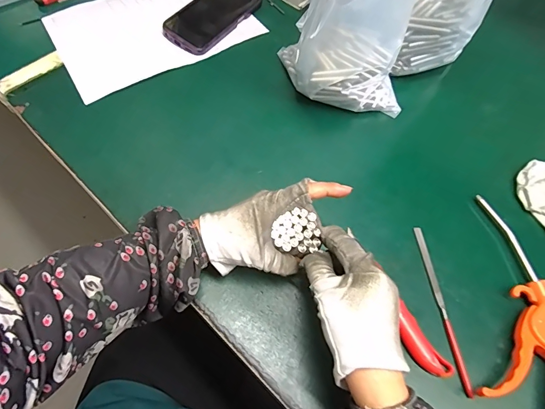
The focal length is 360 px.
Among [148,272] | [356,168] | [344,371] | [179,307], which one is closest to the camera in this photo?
[344,371]

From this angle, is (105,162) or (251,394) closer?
(105,162)

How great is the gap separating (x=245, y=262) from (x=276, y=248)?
0.031 meters

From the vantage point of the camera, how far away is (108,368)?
0.499 m

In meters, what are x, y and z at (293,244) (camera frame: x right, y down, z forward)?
(0.018, 0.036, 0.335)

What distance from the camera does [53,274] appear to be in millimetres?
276

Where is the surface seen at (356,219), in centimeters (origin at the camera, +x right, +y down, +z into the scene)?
(9.1, 1.6, 41.3)

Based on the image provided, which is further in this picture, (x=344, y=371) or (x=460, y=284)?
(x=460, y=284)

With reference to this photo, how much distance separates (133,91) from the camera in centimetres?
47.6

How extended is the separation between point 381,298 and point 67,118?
0.429 metres

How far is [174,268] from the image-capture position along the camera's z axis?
1.035 feet

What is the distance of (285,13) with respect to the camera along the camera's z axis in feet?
1.915

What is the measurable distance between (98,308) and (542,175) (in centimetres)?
48.8

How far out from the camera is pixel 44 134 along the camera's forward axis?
43.7 cm

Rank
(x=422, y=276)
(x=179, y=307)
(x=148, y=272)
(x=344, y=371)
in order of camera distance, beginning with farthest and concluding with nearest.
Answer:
(x=422, y=276), (x=179, y=307), (x=148, y=272), (x=344, y=371)

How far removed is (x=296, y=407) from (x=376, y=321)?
0.375ft

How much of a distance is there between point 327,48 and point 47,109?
37.9cm

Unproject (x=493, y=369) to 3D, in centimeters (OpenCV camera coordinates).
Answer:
(19.9, 14.9, 35.8)

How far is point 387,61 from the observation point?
426 mm

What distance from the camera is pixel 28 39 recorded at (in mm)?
543

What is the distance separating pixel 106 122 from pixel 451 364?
1.523 ft

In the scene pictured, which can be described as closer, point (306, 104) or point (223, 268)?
point (223, 268)

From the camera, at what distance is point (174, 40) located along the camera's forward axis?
51.9 centimetres
